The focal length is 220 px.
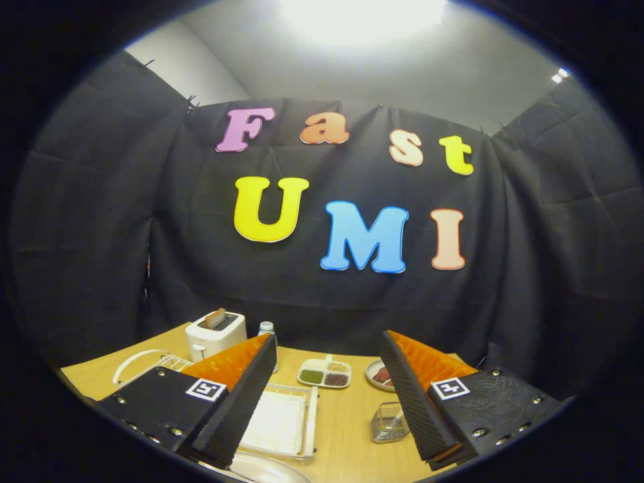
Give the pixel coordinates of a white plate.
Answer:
(265, 469)

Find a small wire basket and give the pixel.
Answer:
(388,422)

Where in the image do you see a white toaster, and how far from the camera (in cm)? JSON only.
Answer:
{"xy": [215, 333], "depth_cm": 44.4}

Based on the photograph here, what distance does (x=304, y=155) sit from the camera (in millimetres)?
906

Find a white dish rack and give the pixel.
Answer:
(280, 421)

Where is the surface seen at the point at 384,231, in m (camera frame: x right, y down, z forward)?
(0.247, -0.046, 0.852)

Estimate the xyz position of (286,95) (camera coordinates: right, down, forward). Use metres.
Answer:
(-0.226, -1.019, 1.040)

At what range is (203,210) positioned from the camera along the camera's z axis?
0.849 m

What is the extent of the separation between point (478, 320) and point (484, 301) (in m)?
0.102

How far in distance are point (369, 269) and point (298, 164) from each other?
58.5 centimetres

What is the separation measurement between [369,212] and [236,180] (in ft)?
1.938

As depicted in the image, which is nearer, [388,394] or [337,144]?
[388,394]

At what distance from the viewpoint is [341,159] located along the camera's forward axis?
0.897 m

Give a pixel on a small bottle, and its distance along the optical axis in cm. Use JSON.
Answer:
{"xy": [267, 329], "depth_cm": 50.0}

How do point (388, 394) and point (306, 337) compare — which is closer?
point (388, 394)

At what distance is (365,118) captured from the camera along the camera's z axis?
940 mm

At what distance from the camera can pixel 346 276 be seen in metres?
0.821

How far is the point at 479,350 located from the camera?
0.690 meters

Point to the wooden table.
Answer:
(353, 429)

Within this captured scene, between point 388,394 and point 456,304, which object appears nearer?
point 388,394

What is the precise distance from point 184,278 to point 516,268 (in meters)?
1.455

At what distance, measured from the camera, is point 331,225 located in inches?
33.57

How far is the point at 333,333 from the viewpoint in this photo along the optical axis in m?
0.783
